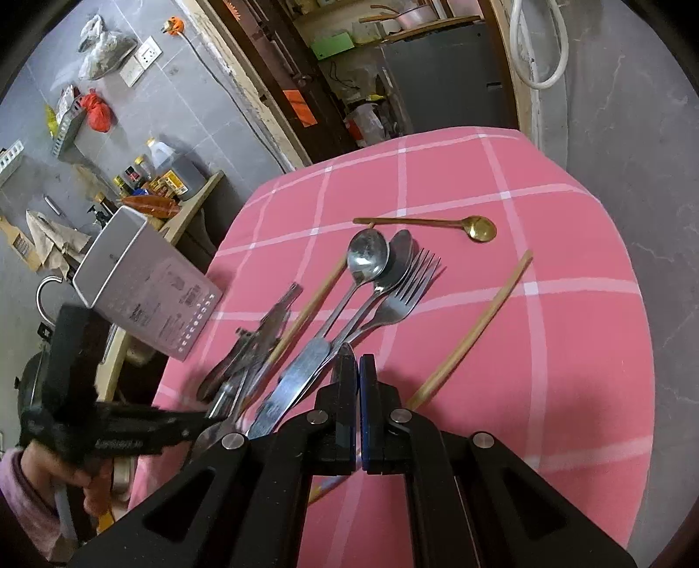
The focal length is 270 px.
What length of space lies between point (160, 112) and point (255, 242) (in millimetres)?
683

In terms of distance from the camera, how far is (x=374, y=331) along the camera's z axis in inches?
7.55

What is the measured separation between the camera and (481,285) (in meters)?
0.17

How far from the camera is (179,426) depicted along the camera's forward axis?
14.3cm

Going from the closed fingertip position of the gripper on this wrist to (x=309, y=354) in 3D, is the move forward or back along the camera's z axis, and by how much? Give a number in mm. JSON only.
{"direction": "forward", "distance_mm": 65}

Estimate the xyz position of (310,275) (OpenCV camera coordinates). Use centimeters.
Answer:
(-3.9, -1.9, 25.8)

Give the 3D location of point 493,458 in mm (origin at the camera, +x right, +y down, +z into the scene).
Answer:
(38, 43, 54)

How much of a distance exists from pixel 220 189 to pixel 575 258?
0.93 meters

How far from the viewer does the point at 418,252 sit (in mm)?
210

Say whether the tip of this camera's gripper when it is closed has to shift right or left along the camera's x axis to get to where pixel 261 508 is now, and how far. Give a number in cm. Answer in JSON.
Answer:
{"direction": "left", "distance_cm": 2.0}

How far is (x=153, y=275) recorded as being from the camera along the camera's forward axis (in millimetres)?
226

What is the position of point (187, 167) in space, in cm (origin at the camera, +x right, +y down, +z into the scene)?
(-49.1, -38.3, 63.4)

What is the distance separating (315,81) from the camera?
110.5 centimetres

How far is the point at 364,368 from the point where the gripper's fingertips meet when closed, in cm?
2.4

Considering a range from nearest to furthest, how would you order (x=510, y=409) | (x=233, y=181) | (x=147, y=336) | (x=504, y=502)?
1. (x=504, y=502)
2. (x=510, y=409)
3. (x=147, y=336)
4. (x=233, y=181)

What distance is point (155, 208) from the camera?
0.62m

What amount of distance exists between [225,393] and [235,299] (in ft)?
0.40

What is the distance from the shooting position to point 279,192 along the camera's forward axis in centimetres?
36.9

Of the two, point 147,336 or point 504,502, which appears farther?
point 147,336

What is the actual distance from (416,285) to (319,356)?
0.09m

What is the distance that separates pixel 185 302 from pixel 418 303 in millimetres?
248

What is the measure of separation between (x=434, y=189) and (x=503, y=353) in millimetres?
173

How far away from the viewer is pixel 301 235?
0.983 feet

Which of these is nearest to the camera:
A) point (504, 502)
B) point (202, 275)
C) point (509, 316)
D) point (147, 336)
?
point (504, 502)

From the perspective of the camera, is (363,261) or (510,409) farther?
(363,261)

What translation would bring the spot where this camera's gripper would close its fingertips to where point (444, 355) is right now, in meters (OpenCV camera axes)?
(0.056, 0.000, 0.026)

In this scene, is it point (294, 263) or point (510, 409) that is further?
point (294, 263)
